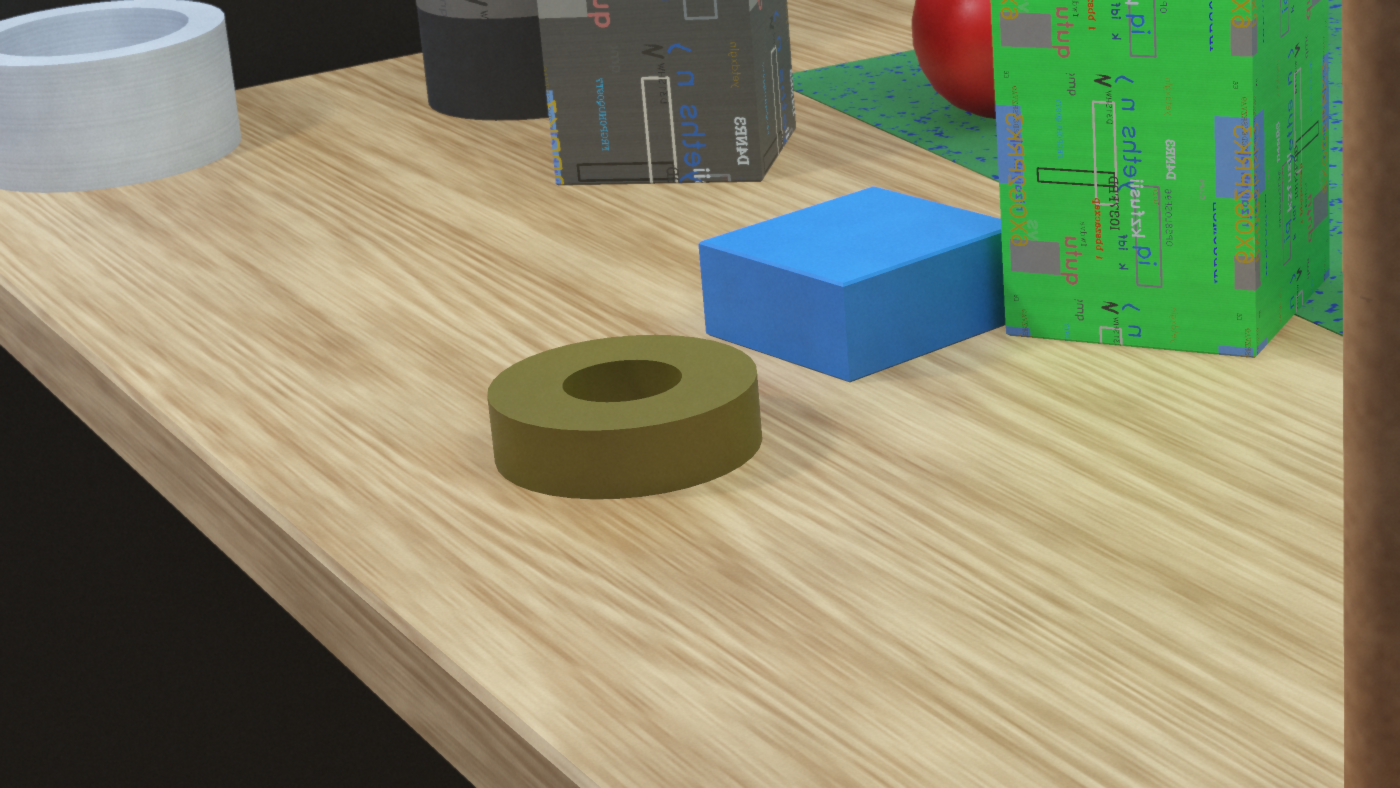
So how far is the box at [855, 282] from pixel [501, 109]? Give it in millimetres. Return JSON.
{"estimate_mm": 338}
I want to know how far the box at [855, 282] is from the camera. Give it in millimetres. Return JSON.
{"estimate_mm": 792}
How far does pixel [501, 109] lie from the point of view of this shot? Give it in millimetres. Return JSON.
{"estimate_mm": 1099}
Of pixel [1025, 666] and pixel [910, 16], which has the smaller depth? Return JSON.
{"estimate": "pixel [1025, 666]"}
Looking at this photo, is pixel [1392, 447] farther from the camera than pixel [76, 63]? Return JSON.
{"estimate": false}
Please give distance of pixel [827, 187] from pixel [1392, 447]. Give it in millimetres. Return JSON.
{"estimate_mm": 546}
